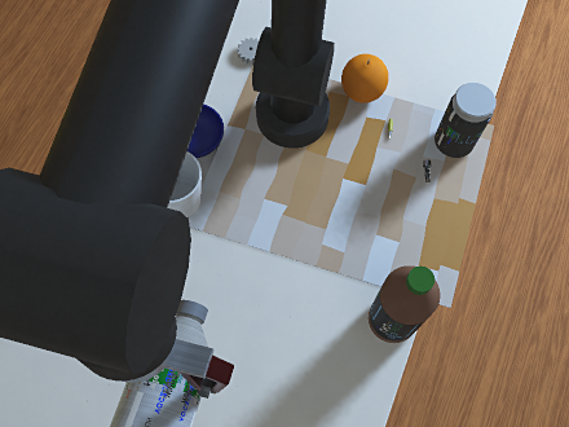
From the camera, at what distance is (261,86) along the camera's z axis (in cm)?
81.0

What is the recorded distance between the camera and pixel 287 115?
87.4cm

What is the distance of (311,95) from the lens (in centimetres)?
79.9

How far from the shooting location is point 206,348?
42.4 cm

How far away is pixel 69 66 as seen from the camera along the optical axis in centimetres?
204.1

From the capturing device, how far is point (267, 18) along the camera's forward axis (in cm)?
102.0

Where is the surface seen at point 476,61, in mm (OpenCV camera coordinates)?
(321, -252, 985)

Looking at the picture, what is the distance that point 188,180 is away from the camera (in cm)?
87.2

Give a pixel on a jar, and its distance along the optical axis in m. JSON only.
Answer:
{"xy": [464, 119], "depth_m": 0.818}

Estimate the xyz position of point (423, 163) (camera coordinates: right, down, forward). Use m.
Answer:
(0.214, -0.075, 0.894)

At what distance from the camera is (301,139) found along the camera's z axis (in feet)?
2.915

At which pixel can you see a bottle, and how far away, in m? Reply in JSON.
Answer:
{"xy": [158, 409], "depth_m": 0.489}
